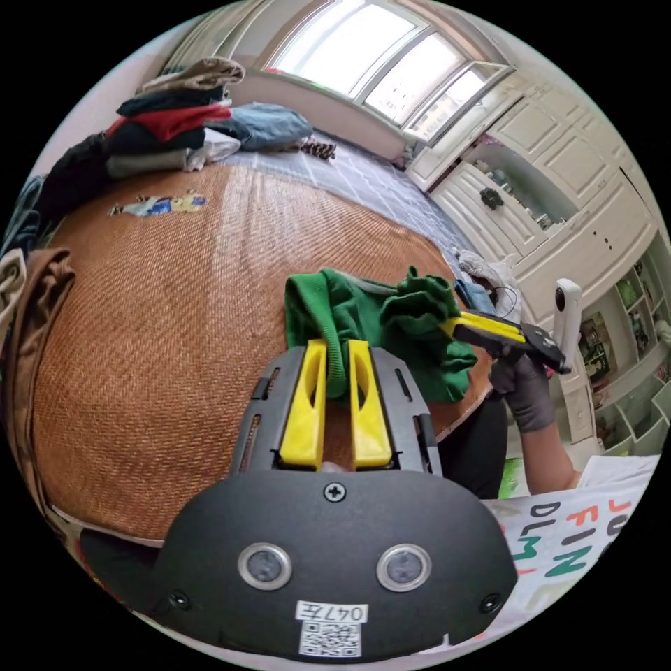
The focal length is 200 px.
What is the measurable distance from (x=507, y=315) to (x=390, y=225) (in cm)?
149.8

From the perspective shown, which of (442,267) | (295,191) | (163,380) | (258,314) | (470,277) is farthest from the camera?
(470,277)

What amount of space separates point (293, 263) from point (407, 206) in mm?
1746

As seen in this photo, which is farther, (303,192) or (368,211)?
(368,211)

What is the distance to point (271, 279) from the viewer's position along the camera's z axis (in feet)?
1.330

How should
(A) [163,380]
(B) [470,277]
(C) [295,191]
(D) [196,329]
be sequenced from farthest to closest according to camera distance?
(B) [470,277] > (C) [295,191] > (D) [196,329] > (A) [163,380]

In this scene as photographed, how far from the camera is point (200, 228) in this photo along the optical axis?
36.2 cm

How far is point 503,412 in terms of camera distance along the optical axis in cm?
62.6

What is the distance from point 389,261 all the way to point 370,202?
0.647 metres

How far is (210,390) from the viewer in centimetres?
24.9

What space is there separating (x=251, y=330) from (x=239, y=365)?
0.067 m

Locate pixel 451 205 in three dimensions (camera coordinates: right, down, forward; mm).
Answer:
(1627, -1910, 2111)

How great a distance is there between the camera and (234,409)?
254 millimetres

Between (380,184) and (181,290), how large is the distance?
2042 millimetres

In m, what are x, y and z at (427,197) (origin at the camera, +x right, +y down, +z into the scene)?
(1.404, -2.224, 2.383)

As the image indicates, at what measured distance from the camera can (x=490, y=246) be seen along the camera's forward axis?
71.77 inches

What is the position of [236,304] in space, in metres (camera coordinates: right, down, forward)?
(-0.185, -0.067, 0.333)

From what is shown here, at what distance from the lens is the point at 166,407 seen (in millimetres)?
201

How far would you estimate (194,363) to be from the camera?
0.251m

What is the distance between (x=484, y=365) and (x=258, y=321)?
1.068 m

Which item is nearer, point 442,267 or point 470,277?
point 442,267

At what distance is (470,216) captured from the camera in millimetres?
1946

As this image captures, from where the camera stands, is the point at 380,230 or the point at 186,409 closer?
the point at 186,409
